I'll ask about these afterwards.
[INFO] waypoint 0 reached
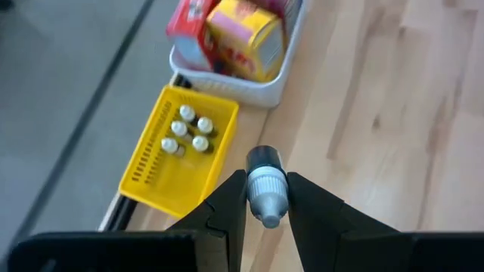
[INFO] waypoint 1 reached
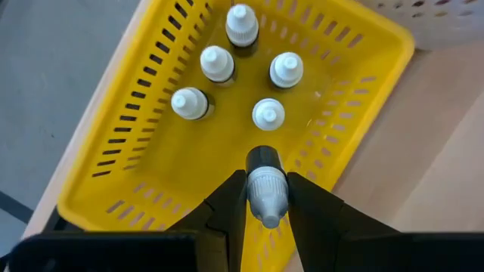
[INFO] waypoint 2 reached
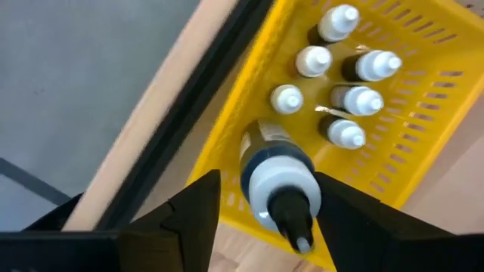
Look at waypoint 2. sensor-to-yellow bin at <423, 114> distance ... 0.144 meters
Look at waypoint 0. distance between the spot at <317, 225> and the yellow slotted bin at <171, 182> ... 0.313 meters
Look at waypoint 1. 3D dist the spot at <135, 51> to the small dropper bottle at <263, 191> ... 0.087 meters
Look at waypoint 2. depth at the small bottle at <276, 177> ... 0.088 meters
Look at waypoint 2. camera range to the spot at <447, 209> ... 0.198 meters
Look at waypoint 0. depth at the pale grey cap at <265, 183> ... 0.093 meters
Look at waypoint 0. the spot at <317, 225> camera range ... 0.071 meters
